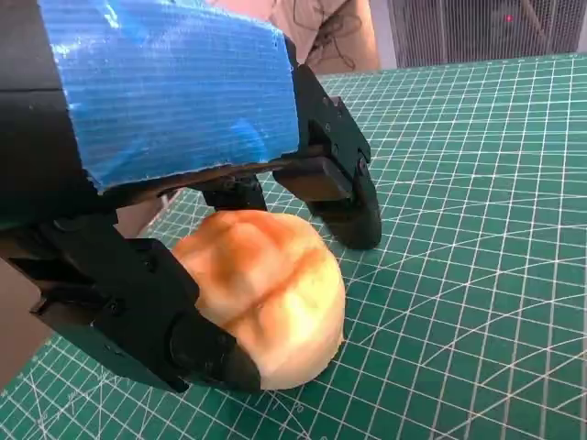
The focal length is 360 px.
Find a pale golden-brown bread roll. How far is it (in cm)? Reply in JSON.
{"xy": [266, 272], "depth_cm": 11.7}
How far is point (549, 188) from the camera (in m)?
0.164
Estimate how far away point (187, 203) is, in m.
0.253
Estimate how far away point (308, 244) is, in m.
0.129
